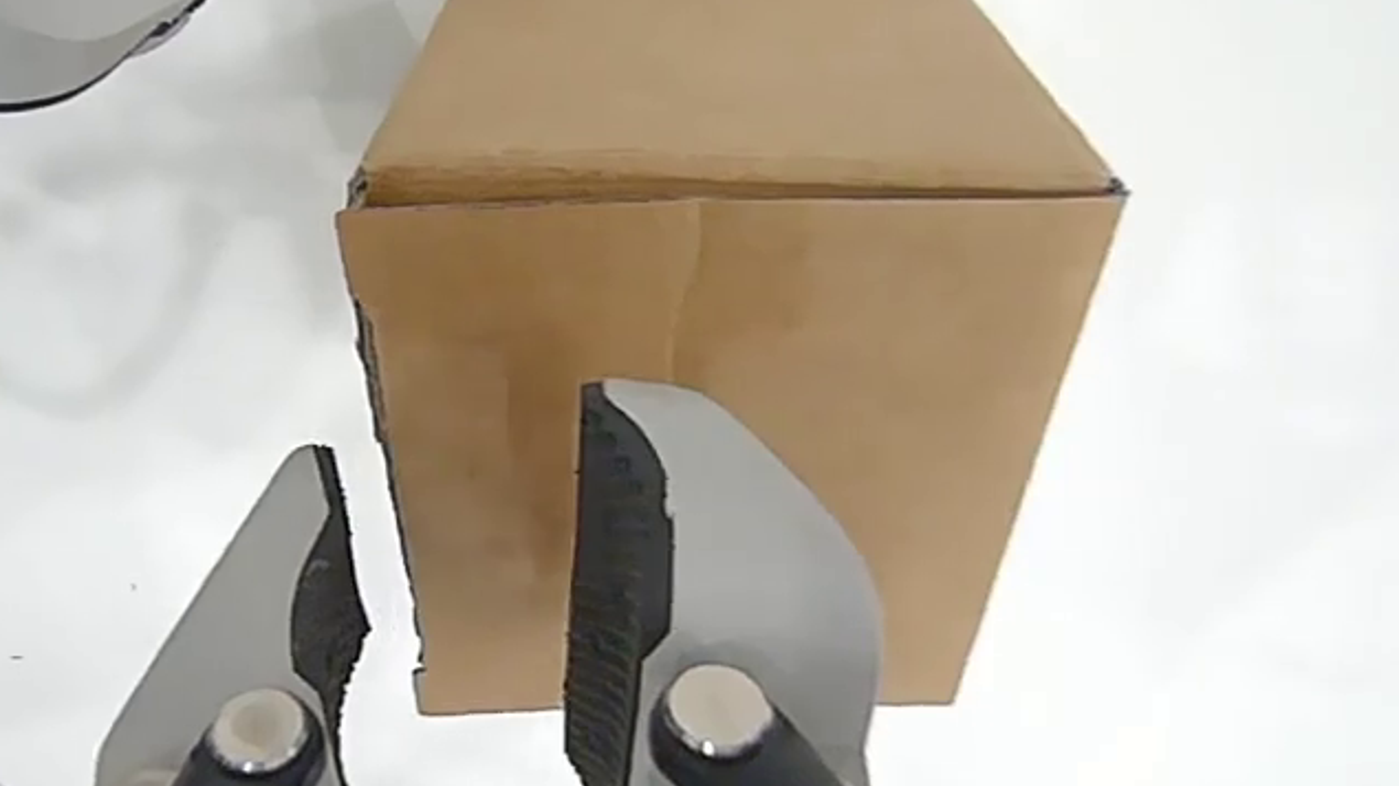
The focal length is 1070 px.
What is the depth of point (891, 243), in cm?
10.3
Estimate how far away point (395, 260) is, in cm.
10.5
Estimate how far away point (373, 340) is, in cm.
11.0
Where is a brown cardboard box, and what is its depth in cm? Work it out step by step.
Location: (807, 197)
Edge pixels: (364, 342), (1078, 326)
Size in the image = √((1078 − 364)² + (342 − 326)²) = 714 px
Physical size ≈ 7.3 cm
Distance from the camera = focal length × physical size / size in the image = 1070 × 7.3 / 714 = 10.9 cm
